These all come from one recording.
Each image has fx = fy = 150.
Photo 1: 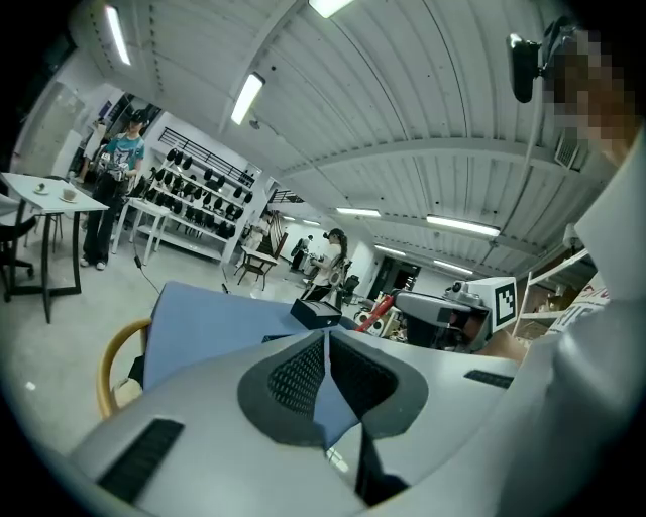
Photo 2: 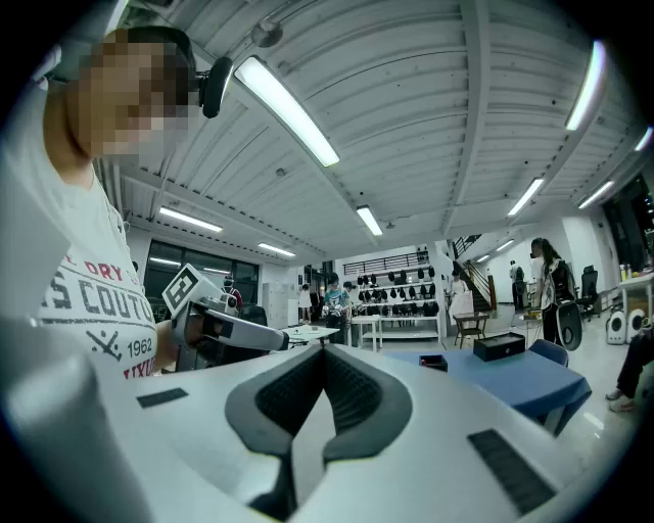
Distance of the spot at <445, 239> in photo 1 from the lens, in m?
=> Roughly 3.33 m from the viewpoint.
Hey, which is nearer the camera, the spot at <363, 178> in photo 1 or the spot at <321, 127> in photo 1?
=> Looks like the spot at <321, 127> in photo 1.
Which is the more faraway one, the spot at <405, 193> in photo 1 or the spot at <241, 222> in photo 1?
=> the spot at <241, 222> in photo 1
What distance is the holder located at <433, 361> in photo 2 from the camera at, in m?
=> Somewhere near 0.43 m.
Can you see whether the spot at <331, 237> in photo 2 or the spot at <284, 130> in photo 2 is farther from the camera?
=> It's the spot at <331, 237> in photo 2.
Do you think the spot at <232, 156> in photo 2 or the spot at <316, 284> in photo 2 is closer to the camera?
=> The spot at <232, 156> in photo 2 is the nearer one.
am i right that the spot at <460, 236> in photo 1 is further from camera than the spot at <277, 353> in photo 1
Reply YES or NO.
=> YES
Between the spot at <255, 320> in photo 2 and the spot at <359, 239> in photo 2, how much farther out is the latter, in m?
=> The spot at <359, 239> in photo 2 is farther by 2.04 m.
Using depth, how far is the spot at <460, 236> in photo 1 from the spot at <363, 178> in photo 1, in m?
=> About 2.60 m, straight-line.
